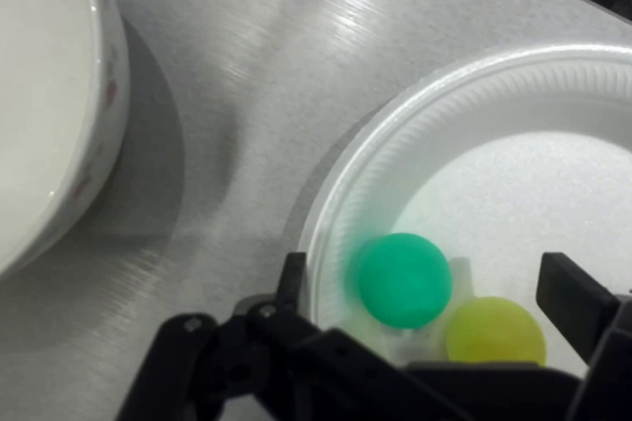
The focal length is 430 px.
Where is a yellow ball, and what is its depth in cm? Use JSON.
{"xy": [495, 330], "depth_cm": 18.4}
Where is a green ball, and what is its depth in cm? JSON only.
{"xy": [404, 280], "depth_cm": 18.0}
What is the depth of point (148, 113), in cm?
20.6
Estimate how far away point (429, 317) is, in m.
0.18
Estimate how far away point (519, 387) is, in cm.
9.0
